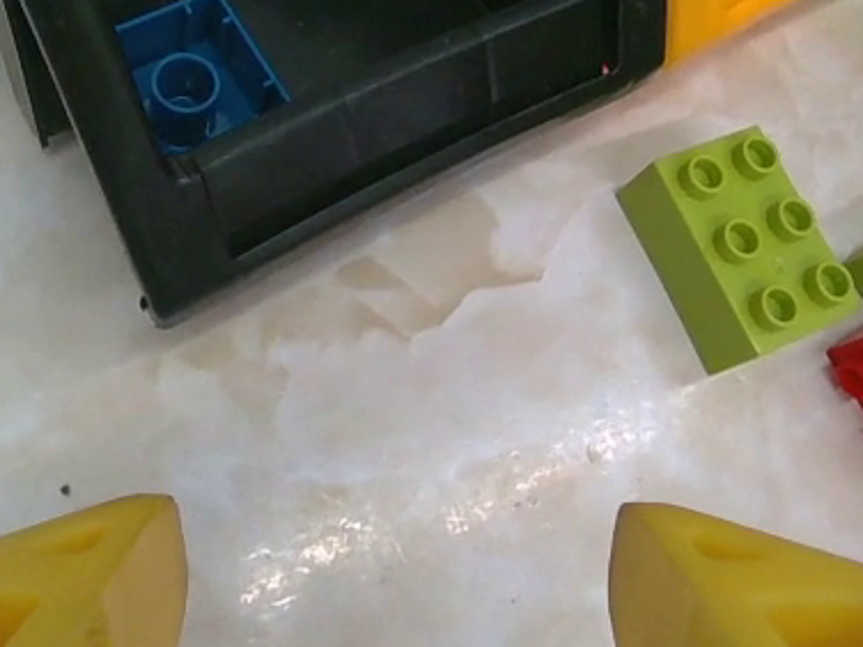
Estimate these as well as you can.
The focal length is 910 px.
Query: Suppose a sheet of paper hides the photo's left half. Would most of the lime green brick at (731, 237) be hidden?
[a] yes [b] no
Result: b
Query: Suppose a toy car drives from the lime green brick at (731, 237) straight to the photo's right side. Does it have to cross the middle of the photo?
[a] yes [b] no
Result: b
